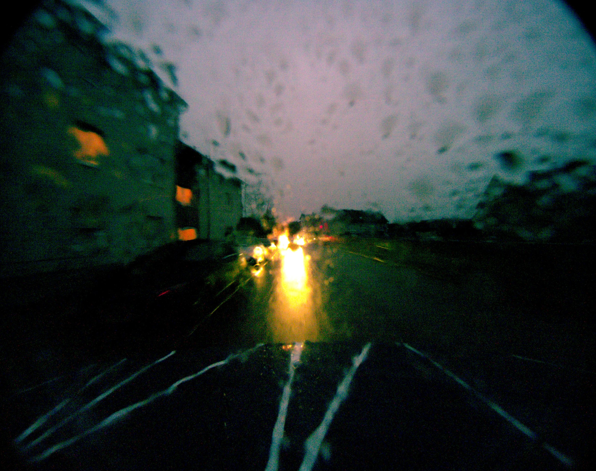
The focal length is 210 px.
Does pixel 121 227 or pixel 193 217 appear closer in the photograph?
pixel 121 227

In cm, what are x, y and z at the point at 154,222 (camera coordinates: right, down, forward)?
(-658, -70, 950)

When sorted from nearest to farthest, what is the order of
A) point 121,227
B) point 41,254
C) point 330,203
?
point 41,254
point 121,227
point 330,203

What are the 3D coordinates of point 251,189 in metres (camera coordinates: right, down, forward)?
(-3.78, -3.85, 16.77)

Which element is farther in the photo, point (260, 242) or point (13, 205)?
point (260, 242)

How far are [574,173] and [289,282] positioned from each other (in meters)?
45.8

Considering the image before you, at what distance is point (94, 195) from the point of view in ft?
22.8

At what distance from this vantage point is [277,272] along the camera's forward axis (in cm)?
991

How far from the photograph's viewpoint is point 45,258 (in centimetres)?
576

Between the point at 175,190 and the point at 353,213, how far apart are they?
7271 cm

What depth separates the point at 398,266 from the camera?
9758 millimetres

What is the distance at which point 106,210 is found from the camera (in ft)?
24.0

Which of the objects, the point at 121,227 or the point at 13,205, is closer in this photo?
the point at 13,205

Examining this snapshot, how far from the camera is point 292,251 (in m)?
23.3

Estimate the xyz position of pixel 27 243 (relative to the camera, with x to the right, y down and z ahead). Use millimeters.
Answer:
(-7021, 141, 5403)

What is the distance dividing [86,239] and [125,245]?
1.18 metres

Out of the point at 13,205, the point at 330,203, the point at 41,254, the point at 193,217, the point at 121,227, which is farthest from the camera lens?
the point at 330,203

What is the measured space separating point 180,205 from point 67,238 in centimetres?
603

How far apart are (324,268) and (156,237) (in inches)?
317

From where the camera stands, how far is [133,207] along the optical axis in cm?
830

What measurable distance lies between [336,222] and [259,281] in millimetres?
66400

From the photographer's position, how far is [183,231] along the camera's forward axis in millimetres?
12003

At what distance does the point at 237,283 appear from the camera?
6.72 m
